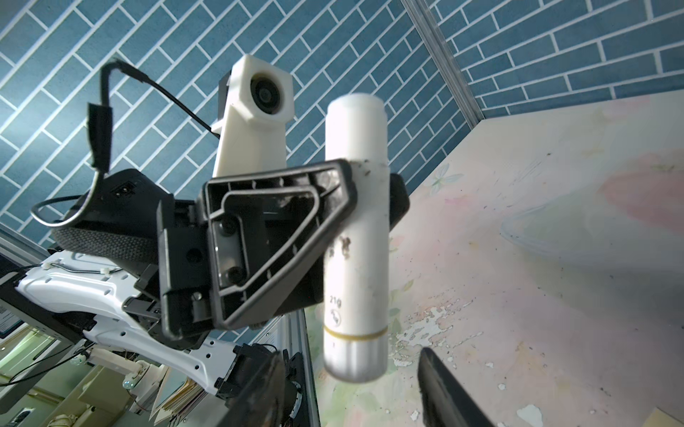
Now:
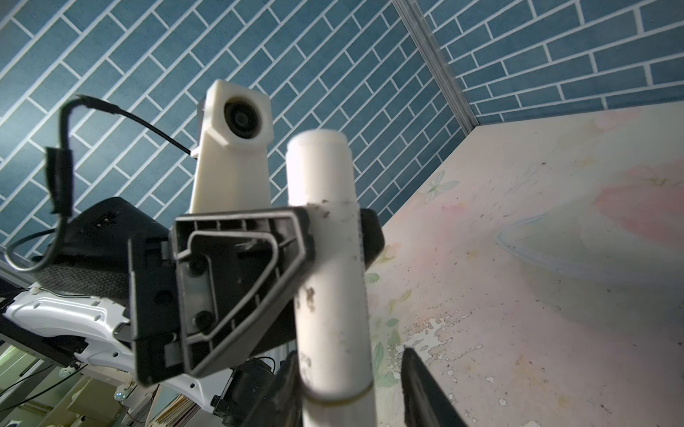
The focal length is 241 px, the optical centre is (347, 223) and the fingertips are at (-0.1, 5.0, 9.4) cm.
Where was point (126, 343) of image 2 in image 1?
[135, 317]
